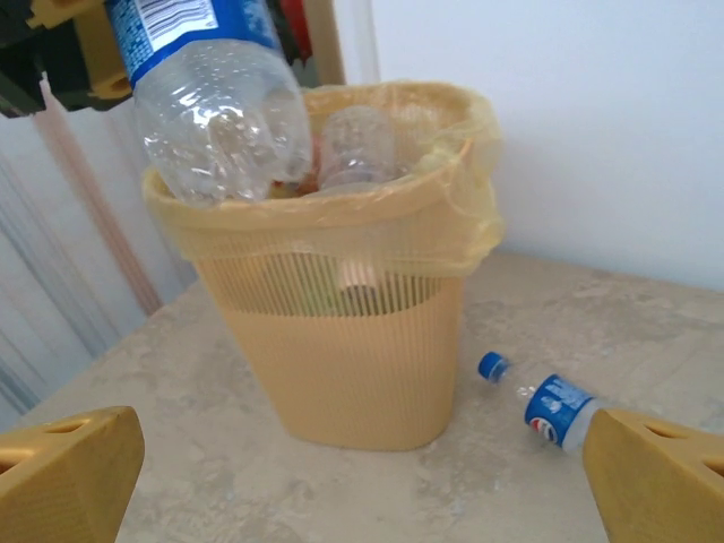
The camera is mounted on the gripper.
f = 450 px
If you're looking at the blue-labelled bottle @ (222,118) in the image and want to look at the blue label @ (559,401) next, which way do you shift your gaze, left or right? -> Right
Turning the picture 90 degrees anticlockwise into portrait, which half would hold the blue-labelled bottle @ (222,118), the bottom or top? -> Bottom
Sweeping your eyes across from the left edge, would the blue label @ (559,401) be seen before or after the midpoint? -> After
